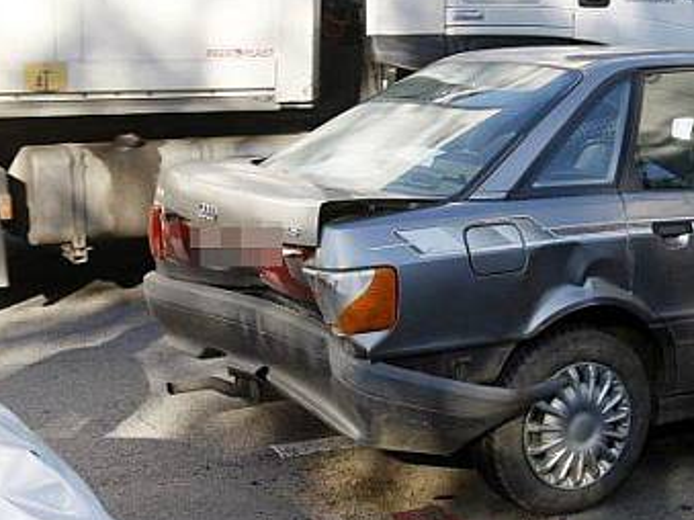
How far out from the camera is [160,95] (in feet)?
31.7

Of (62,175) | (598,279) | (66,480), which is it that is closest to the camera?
(66,480)

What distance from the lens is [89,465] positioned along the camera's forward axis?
6.76 meters

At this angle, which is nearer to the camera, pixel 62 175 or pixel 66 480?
pixel 66 480

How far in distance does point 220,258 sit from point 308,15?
3775mm

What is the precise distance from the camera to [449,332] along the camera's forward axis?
5.77 meters

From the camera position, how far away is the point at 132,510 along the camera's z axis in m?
6.24

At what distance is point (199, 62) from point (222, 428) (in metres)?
3.03

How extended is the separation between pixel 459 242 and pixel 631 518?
1188mm

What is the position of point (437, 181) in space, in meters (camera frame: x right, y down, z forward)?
(0.30, -0.27, 6.09)

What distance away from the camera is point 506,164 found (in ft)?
19.8

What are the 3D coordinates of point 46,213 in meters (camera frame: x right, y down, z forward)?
(-1.59, -0.24, 9.63)

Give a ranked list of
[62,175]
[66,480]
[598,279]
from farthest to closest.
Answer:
[62,175], [598,279], [66,480]

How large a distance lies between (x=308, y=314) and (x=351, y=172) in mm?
692

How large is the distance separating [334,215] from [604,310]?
1.01 meters

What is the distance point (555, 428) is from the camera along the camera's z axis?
19.8 feet

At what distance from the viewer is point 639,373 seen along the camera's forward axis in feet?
20.3

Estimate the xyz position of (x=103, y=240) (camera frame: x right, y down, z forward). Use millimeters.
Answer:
(-1473, -114, 10988)

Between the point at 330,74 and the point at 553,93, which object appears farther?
the point at 330,74

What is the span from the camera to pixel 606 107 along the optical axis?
6303 mm

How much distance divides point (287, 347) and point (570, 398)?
3.19ft

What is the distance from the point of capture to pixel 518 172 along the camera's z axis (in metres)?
6.03

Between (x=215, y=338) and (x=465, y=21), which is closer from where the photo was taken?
(x=215, y=338)
